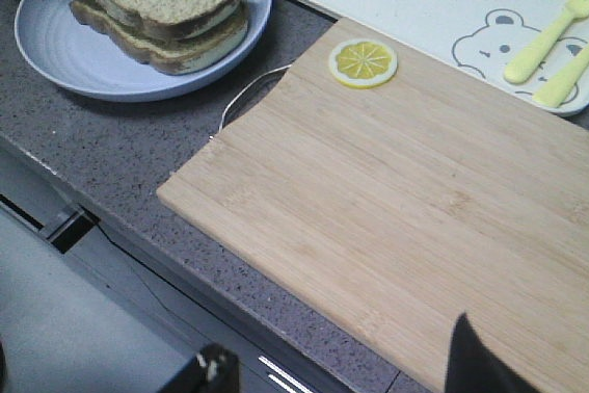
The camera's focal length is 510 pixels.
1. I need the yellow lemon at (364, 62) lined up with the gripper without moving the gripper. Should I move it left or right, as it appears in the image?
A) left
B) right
A) left
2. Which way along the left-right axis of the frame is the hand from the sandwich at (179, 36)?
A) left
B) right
B) right
